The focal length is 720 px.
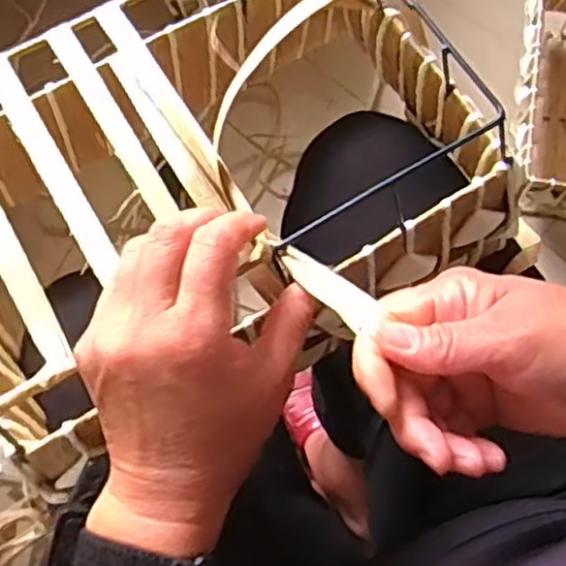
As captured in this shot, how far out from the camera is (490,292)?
0.305 m

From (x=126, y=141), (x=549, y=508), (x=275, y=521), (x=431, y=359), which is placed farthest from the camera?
(x=275, y=521)

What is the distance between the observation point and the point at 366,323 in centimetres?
31.1

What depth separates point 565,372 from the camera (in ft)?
0.931

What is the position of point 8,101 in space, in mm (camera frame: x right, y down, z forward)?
(-148, -100, 400)

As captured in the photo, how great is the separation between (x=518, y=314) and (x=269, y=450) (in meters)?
0.251

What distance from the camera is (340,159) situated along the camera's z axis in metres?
0.534

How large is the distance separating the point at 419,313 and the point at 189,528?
0.130 m

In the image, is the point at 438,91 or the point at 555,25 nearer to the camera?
the point at 438,91

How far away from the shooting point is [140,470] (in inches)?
12.32

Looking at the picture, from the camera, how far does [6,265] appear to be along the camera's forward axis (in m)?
0.364

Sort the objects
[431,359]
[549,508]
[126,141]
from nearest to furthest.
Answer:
1. [431,359]
2. [126,141]
3. [549,508]

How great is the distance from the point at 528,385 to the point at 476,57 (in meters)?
0.876

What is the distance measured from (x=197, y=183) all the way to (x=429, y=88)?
6.83 inches

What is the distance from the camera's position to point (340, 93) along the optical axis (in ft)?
3.382

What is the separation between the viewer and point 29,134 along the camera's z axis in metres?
0.390

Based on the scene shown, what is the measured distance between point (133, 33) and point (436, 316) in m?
0.233

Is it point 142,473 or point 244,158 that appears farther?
point 244,158

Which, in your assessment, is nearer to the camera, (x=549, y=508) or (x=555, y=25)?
(x=549, y=508)

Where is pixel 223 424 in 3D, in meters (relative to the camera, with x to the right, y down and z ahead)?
(-0.023, 0.057, 0.308)

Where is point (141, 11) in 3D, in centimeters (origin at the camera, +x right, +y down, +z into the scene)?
(-19.0, -37.1, 96.8)

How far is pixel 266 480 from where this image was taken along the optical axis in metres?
0.482

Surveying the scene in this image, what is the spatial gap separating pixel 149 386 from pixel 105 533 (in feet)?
0.228
